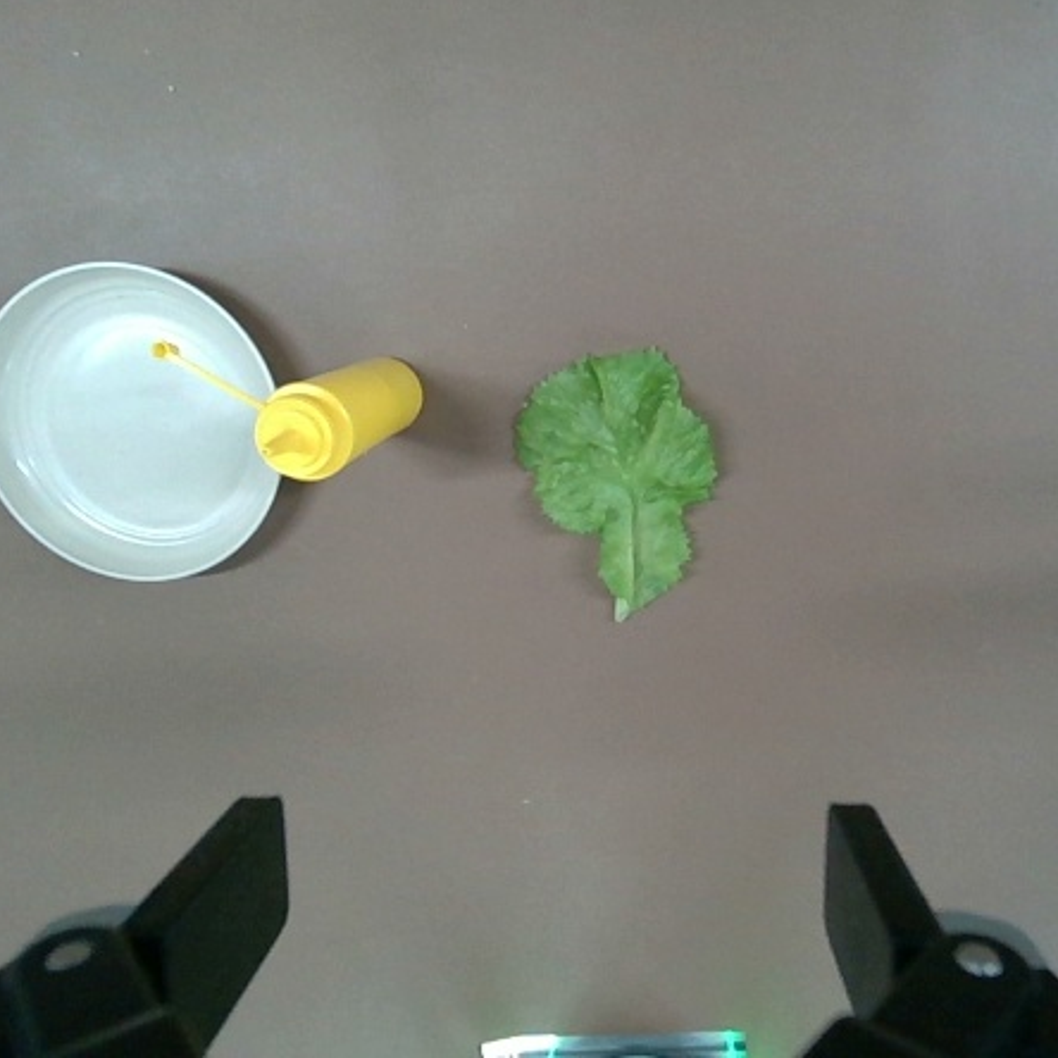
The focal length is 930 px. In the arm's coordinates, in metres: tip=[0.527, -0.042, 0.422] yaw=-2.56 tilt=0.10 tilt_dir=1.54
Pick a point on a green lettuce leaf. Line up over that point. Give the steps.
Green lettuce leaf: at (611, 444)
Where the gripper would land: (638, 458)
Gap right in the picture ≈ -0.016 m
Gap up in the picture ≈ 0.008 m
Picture right, in the arm's axes = (cos(yaw), sin(yaw)) = (cos(-2.56), sin(-2.56)) = (-0.836, -0.549)
Picture up, in the arm's axes = (-sin(yaw), cos(yaw)) = (0.549, -0.836)
Move = gap right · picture right + gap up · picture up = -0.016 · (-0.836, -0.549) + 0.008 · (0.549, -0.836) = (0.018, 0.002) m
Target = tip + move = (0.527, -0.042) + (0.018, 0.002) = (0.545, -0.040) m
Length of the move = √(0.018² + 0.002²) = 0.018 m
Already lined up (within 0.02 m)? 0.018 < 0.02, so yes
